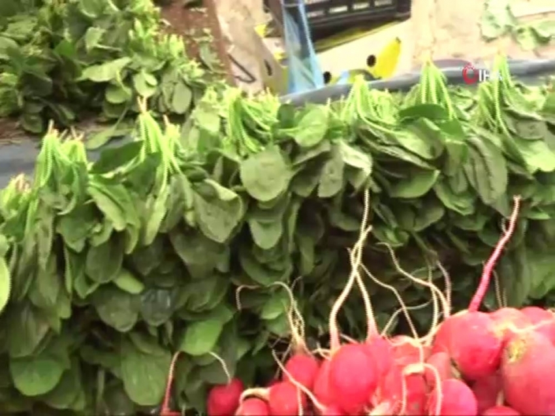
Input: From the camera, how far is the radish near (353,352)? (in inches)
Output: Depth: 33in.
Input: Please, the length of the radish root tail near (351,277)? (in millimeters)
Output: About 121mm.
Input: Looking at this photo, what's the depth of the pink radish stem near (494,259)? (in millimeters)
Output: Roughly 933mm.
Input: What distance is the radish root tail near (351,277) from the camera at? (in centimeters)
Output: Approximately 91cm.
